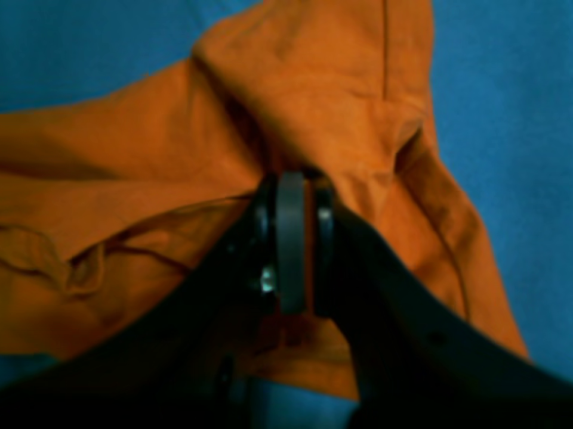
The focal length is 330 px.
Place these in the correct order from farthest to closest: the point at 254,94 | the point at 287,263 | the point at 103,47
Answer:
the point at 103,47, the point at 254,94, the point at 287,263

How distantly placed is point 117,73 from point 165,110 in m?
0.071

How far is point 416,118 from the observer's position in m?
0.113

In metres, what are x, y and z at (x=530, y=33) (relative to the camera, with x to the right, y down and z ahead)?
(0.102, -0.076, 0.130)

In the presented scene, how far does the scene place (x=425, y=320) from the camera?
5.9cm

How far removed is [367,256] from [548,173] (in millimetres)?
104

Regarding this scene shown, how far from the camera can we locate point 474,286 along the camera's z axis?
11.2cm

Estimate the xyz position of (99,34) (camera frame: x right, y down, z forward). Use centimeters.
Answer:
(-10.1, -9.7, 18.1)

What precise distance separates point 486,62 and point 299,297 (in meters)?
0.126

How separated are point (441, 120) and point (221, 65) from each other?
0.092 m

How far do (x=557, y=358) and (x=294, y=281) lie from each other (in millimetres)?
114

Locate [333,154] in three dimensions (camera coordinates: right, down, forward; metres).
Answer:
(0.016, -0.020, 0.108)

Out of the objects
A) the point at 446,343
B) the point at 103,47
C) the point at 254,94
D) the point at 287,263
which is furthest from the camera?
the point at 103,47

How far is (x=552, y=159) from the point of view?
126 mm

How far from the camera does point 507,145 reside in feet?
0.427

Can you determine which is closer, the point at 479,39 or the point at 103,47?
the point at 479,39

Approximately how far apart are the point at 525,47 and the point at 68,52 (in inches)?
8.93

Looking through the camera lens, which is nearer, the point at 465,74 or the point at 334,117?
the point at 334,117

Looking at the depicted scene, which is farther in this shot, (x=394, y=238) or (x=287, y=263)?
(x=394, y=238)

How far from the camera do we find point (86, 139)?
12.7 centimetres

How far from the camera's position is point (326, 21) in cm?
11.5

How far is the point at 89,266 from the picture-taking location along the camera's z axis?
134mm

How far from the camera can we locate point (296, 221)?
0.303ft
